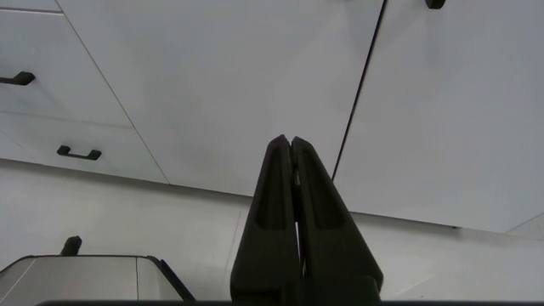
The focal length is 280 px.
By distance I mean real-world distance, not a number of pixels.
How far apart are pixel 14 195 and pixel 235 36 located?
89.6 centimetres

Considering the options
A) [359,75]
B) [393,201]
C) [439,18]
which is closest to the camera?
[439,18]

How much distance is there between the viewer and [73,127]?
584mm

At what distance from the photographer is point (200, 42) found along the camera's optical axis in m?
0.362

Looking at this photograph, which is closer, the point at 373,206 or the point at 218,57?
the point at 218,57

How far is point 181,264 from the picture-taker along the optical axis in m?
0.691

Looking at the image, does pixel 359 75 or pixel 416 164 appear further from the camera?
pixel 416 164

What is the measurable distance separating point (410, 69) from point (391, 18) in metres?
0.074

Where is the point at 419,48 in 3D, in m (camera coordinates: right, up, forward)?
(0.171, 0.124, 0.321)

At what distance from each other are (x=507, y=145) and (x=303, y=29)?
0.357 metres

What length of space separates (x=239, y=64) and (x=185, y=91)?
11.1cm

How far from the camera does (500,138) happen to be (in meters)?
0.410

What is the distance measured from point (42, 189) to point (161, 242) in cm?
42.9

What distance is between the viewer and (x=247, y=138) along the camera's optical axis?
1.660 ft

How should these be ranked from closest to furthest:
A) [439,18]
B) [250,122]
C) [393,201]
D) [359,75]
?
[439,18]
[359,75]
[250,122]
[393,201]

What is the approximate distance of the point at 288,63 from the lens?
36.4 cm

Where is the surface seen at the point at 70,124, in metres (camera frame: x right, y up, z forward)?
(-0.420, 0.066, 0.574)

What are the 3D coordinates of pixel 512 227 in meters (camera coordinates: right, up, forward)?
(0.511, -0.152, 0.593)

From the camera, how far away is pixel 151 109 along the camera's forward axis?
1.595 ft

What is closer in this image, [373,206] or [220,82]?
[220,82]

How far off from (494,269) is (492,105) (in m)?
0.518

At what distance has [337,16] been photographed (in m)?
0.306

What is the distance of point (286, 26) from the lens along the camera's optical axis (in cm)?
32.5
